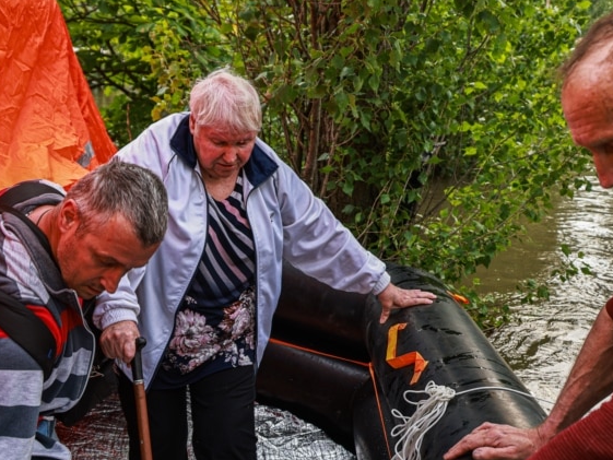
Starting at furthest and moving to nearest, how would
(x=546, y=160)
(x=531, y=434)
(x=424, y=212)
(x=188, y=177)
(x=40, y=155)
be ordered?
(x=424, y=212) > (x=546, y=160) > (x=40, y=155) > (x=188, y=177) > (x=531, y=434)

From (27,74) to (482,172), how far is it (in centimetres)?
274

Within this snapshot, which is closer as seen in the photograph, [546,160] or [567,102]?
[567,102]

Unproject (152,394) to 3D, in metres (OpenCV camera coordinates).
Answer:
(-0.50, 0.54, 2.77)

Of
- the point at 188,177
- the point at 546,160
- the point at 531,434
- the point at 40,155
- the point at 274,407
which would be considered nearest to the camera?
the point at 531,434

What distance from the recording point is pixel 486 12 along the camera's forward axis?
3.92 meters

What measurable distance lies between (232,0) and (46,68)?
45.1 inches

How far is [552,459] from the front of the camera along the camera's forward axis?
4.76 feet

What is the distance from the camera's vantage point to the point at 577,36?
526 centimetres

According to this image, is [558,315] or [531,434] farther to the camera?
[558,315]

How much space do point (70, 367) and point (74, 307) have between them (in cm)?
17

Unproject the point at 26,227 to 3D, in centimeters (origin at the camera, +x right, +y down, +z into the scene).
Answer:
(-66, -1, 200)

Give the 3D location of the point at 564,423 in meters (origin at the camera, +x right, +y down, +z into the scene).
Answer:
(0.62, 0.46, 2.05)

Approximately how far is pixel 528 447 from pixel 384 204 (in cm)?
276

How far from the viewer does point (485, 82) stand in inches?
197

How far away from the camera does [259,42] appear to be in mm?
4446

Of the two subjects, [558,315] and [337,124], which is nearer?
[337,124]

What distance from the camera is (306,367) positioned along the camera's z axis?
3.92m

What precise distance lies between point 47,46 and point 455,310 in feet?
6.62

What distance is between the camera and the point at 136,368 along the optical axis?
254 centimetres

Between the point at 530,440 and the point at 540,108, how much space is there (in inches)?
129

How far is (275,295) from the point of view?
282 centimetres

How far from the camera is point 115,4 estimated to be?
637cm
